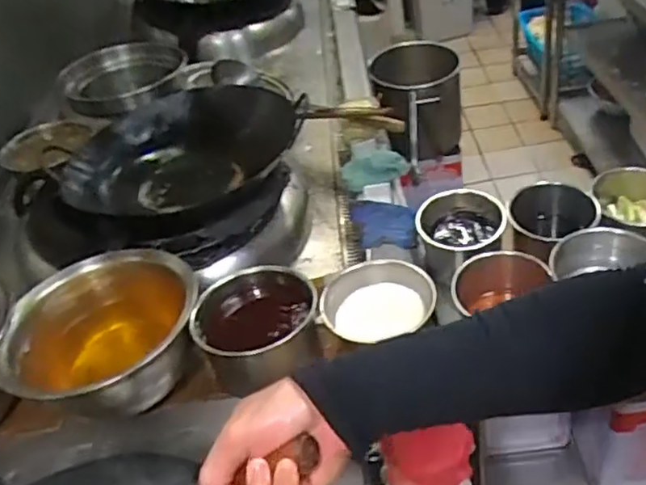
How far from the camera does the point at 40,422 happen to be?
37.36 inches

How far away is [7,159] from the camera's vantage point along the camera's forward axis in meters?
1.464

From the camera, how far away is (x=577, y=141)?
233.5cm

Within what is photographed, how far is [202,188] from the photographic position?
135.6cm

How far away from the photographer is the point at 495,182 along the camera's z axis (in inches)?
86.36

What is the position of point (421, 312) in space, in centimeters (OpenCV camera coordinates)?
(14.7, 10.3, 89.5)

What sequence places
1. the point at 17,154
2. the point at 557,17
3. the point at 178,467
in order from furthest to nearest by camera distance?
1. the point at 557,17
2. the point at 17,154
3. the point at 178,467

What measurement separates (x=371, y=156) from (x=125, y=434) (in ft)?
2.124

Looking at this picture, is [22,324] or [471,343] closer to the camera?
[471,343]

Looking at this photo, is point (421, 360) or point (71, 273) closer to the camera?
point (421, 360)

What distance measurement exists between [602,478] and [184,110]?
113.1cm

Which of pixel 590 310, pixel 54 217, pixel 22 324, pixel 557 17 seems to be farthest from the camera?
pixel 557 17

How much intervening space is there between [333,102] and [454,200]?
942 mm

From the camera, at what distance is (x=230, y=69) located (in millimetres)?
1642

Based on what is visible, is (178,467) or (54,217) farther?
(54,217)

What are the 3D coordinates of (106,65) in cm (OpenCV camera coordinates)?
(-62.8, -52.7, 189.5)

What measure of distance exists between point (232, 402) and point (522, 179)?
5.632ft

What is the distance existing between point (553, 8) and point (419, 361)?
2084mm

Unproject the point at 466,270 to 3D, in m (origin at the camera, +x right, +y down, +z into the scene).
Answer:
(0.222, 0.043, 0.921)

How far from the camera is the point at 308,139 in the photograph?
1.421 m

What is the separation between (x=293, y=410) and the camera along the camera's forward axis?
439mm

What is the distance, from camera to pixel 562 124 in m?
2.281

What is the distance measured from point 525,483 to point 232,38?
168.9 centimetres
